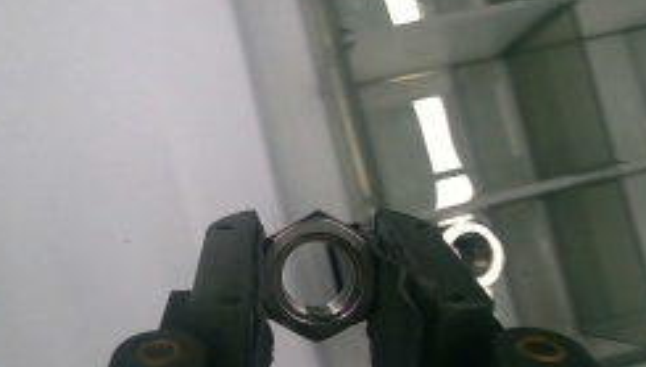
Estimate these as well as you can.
Which is nearer to the camera, would you say: the hex nut seen at (317, 270) or point (381, 265)?
=> point (381, 265)
How far do you reckon the hex nut seen at (317, 270) is from point (299, 125)?
=> 4.6 cm
How much distance separates the camera from point (199, 109)?
=> 18.0 cm
What's the camera depth reading for point (299, 125)?
=> 18.5 cm
what depth is point (497, 267) at
=> 17.3 cm
depth from camera for point (1, 11)
=> 17.4 cm
